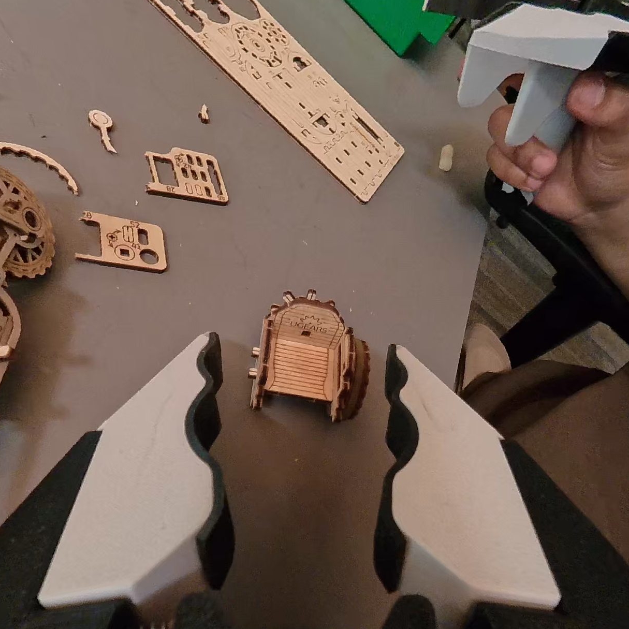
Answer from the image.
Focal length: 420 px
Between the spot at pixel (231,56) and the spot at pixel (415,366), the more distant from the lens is the spot at pixel (231,56).
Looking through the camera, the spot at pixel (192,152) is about 22 cm away.
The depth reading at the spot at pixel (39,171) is 17 cm.
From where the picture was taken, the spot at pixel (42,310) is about 14 cm away.
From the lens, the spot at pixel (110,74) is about 22 cm away.
